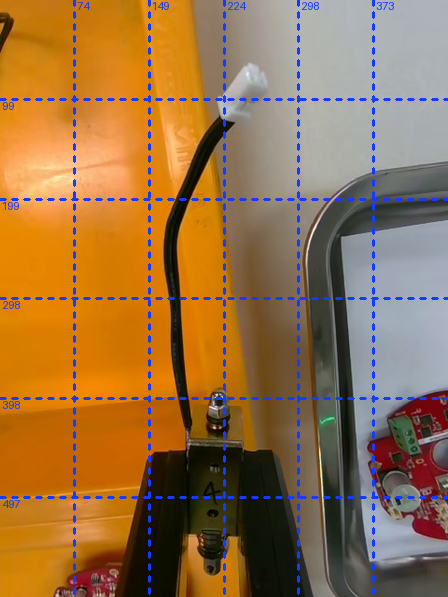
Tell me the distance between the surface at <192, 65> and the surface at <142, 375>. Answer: Roughly 16.1 cm.
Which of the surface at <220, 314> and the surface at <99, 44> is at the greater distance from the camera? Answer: The surface at <99, 44> is the farther one.
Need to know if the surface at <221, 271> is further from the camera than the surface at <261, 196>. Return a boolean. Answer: false
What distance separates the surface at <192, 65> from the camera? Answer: Maybe 11.9 cm.
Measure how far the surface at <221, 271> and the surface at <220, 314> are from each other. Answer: Estimated: 1.7 cm.
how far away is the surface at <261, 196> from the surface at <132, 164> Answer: It comes to 6.9 cm.
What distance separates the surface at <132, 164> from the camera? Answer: That's 18.8 cm.
